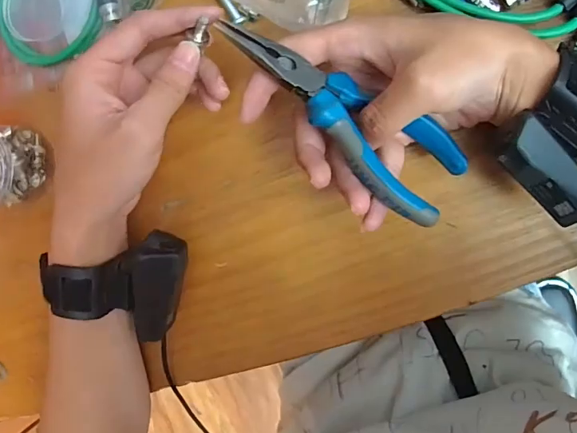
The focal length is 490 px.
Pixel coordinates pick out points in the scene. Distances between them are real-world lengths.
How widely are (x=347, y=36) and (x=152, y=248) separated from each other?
0.549 ft

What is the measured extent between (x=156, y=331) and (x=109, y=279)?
0.05 metres

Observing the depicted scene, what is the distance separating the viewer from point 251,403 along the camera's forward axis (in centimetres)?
118.8

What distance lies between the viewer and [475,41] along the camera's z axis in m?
0.22

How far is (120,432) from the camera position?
0.32m

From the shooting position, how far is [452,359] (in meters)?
0.42

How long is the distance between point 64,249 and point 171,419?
1.05 metres

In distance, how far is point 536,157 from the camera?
0.23 m

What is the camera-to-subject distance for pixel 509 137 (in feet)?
0.77

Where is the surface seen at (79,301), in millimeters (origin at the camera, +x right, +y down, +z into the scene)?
(-126, 51, 277)

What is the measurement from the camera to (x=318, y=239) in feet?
1.07

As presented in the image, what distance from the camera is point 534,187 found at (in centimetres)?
24.0

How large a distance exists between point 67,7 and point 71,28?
19 millimetres

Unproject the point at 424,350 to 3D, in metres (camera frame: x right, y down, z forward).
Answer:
(0.126, 0.114, 0.420)

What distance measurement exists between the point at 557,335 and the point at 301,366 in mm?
282

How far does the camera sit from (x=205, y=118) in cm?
33.7

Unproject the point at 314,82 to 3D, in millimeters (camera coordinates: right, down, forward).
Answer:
(16, -72, 258)
